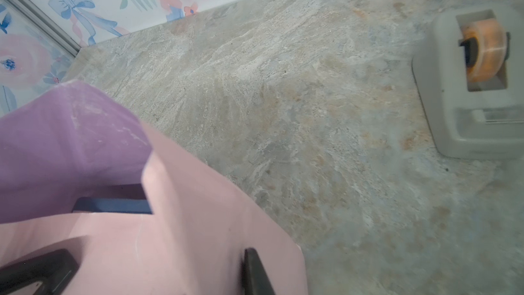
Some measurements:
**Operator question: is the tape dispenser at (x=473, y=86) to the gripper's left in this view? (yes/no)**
no

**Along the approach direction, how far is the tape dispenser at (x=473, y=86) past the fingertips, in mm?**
It's 110mm.

